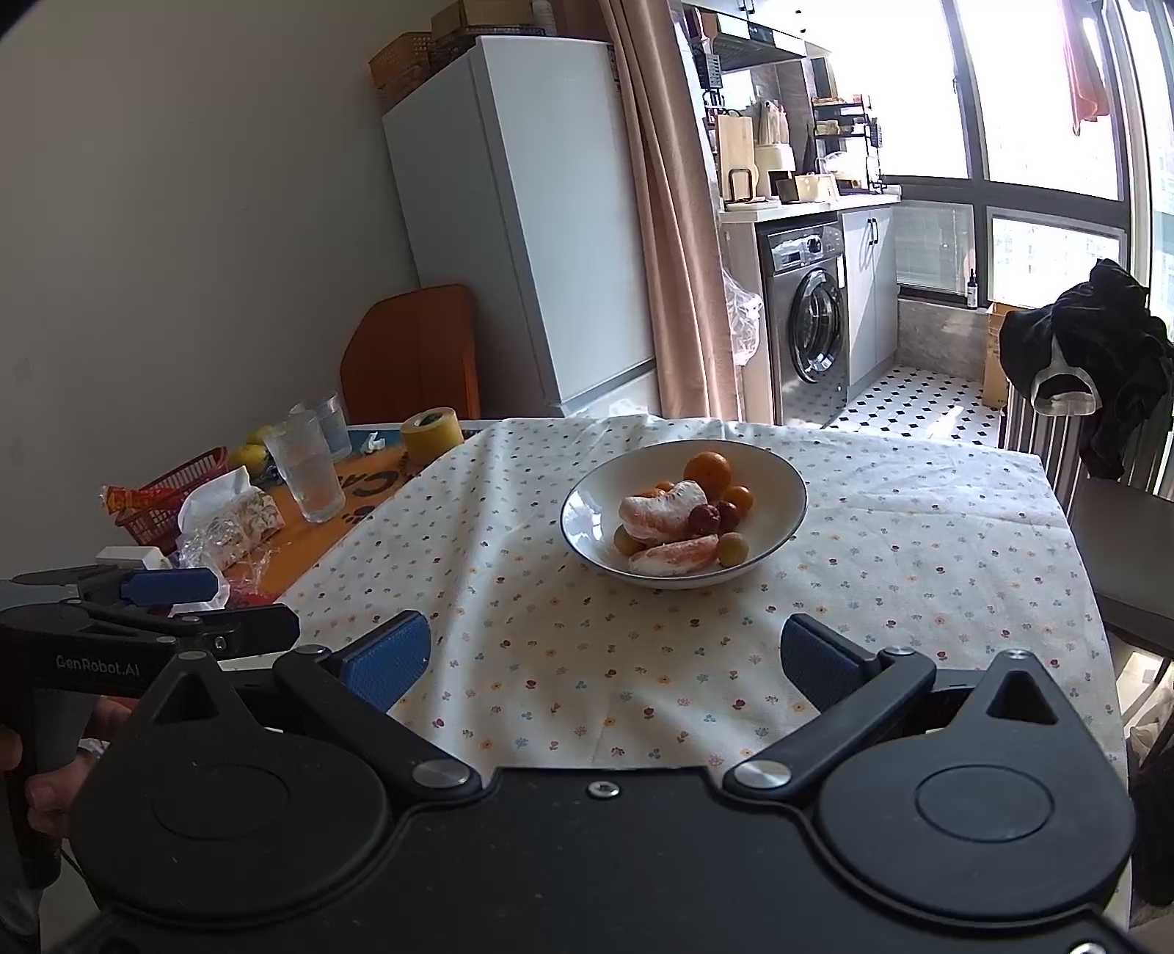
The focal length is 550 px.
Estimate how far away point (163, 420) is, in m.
1.035
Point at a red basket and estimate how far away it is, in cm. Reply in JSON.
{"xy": [152, 528], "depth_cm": 62.4}
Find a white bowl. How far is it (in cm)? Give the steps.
Location: (776, 485)
Edge pixels: (562, 528), (806, 501)
Apparent size = sqrt((806 - 562)^2 + (528 - 501)^2) = 245 px
Real size: about 20.2 cm
Depth = focal length * real size / apparent size = 550 * 20.2 / 245 = 45.3 cm
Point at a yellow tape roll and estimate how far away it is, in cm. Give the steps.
Location: (434, 432)
Edge pixels: (406, 448), (458, 422)
Apparent size = sqrt((458 - 406)^2 + (448 - 422)^2) = 58 px
Real size: about 7.9 cm
Depth = focal length * real size / apparent size = 550 * 7.9 / 58 = 74.9 cm
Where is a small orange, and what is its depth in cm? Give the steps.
Location: (706, 468)
Edge pixels: (692, 458), (727, 486)
Apparent size = sqrt((727 - 692)^2 + (486 - 458)^2) = 45 px
Real size: about 4.1 cm
Depth = focal length * real size / apparent size = 550 * 4.1 / 45 = 50.1 cm
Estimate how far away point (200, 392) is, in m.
1.094
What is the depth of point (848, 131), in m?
2.126
